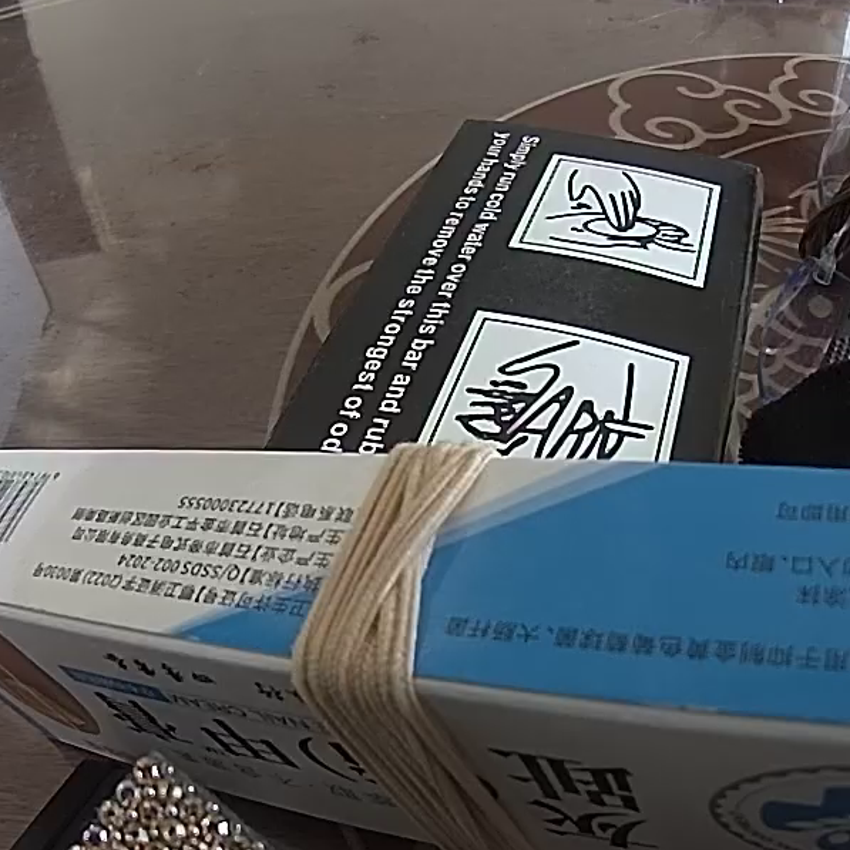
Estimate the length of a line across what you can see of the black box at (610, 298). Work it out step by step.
Actual span ≈ 5.9 cm
Edge pixels: (356, 282), (749, 308)
Span in pixels = √((749 − 356)² + (308 − 282)²) = 394 px
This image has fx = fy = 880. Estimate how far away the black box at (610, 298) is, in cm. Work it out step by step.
Depth = focal length × actual span / span in pixels = 880 × 5.9 / 394 = 13.2 cm
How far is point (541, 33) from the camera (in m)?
0.259
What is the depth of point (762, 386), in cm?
15.5
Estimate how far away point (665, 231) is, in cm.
13.4
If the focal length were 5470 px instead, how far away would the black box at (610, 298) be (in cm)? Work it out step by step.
Depth = focal length × actual span / span in pixels = 5470 × 5.9 / 394 = 81.9 cm
